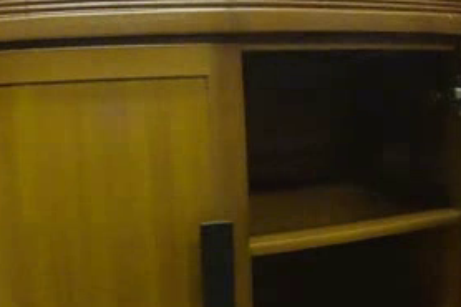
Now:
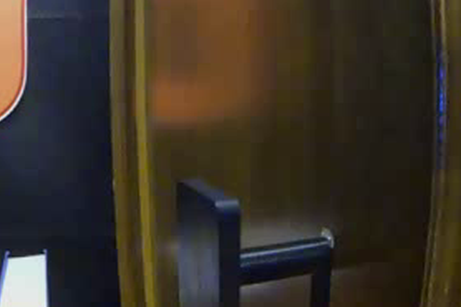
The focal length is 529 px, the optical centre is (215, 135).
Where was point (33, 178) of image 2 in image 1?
out of view
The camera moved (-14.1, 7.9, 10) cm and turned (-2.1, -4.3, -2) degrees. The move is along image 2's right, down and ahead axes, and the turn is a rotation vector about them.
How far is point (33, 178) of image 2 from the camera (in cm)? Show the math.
In image 1: out of view, so can't triangulate
Depth ≈ 75.9 cm
